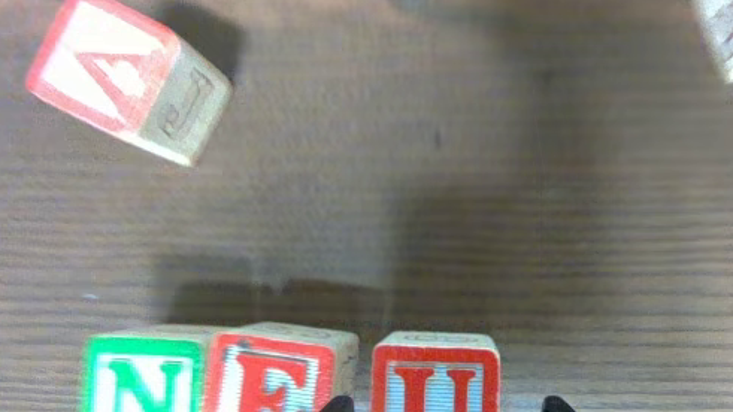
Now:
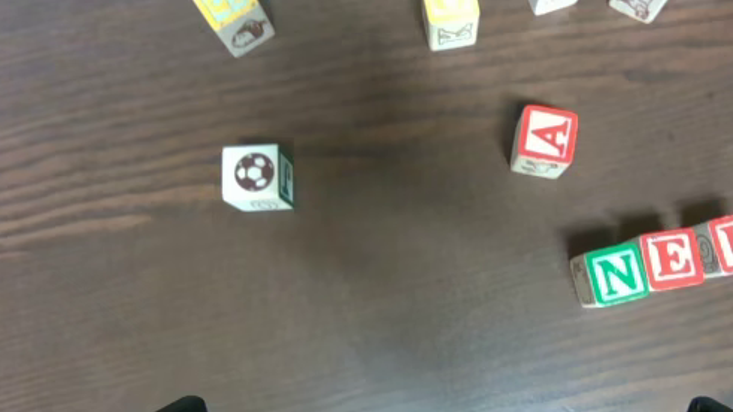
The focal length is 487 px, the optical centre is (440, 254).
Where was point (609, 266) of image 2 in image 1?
[131, 378]
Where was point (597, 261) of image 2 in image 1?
[109, 361]
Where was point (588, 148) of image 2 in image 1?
[272, 120]
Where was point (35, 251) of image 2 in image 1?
out of view
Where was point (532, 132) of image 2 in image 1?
[68, 47]
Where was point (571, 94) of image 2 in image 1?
[275, 11]
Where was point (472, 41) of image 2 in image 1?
out of view
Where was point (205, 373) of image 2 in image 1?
out of view
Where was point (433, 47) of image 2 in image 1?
out of view
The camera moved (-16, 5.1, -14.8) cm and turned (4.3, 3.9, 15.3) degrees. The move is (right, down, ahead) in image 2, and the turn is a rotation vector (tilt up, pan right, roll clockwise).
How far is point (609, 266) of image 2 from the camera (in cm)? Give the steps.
In image 1: (131, 378)
Lens distortion: small
With the camera's turn undone = (131, 378) rotated by (-4.3, -3.9, -15.3) degrees = (126, 513)
Parallax in x = 126 - 609 = -483 px
Pixels from centre = 126 - 440 = -314 px
Depth = (focal length · move right - pixels from centre · move ahead) / parallax = (487 · (-16) - (-314) · (-14.8)) / (-483) = (-7792 - 4647.2) / (-483) = -12439.2 / (-483) = 25.8 cm
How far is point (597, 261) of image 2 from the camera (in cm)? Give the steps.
In image 1: (109, 361)
Lens distortion: small
With the camera's turn undone = (109, 361) rotated by (-4.3, -3.9, -15.3) degrees = (98, 501)
Parallax in x = 98 - 597 = -499 px
Pixels from centre = 98 - 440 = -342 px
Depth = (focal length · move right - pixels from centre · move ahead) / parallax = (487 · (-16) - (-342) · (-14.8)) / (-499) = (-7792 - 5061.6) / (-499) = -12853.6 / (-499) = 25.8 cm
